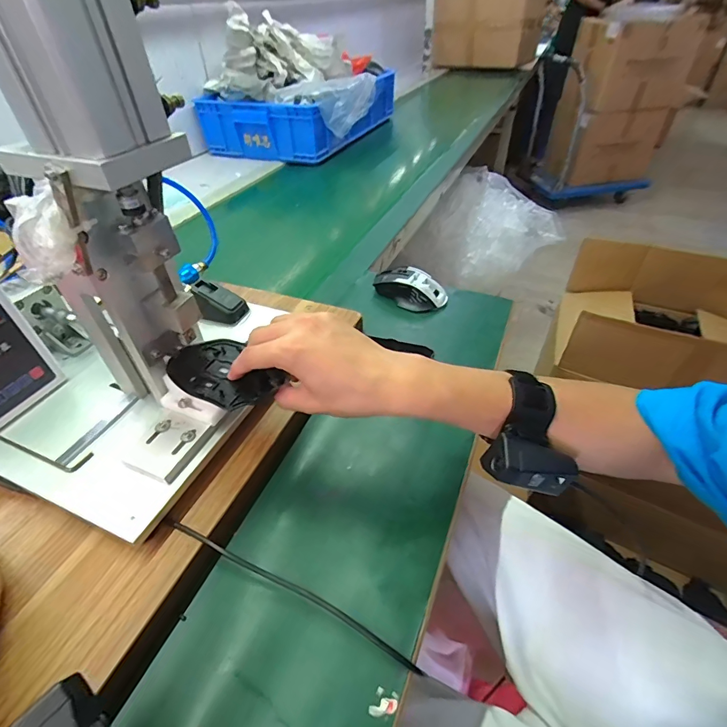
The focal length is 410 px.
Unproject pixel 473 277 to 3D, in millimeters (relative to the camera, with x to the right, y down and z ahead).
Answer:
(347, -273, 1289)

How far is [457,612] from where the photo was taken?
2.070 ft

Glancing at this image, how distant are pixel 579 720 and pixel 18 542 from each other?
0.53m

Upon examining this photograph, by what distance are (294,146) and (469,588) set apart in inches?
43.90

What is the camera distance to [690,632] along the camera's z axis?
39.4 cm

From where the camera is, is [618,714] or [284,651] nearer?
[284,651]

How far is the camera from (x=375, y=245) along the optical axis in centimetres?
138.0

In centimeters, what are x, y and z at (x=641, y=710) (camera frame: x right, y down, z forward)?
(25.4, 31.8, 37.4)

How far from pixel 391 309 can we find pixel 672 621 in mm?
475

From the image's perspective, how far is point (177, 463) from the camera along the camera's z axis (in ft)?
1.16

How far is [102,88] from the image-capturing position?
22.9cm

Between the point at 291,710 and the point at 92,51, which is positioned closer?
the point at 92,51

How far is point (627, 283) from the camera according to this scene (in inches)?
48.44

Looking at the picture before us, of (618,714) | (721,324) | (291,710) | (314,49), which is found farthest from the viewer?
(721,324)

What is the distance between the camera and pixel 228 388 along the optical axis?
0.36 meters

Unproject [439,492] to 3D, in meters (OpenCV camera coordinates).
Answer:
(0.072, 0.122, 0.387)

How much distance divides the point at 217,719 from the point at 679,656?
407mm

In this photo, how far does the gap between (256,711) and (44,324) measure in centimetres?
44.4

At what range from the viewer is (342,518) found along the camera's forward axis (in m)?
0.38

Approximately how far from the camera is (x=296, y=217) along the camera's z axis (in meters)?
1.29

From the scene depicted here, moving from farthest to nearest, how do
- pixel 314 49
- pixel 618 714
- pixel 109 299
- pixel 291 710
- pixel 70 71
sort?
pixel 314 49
pixel 618 714
pixel 109 299
pixel 291 710
pixel 70 71

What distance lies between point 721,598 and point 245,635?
126.3cm
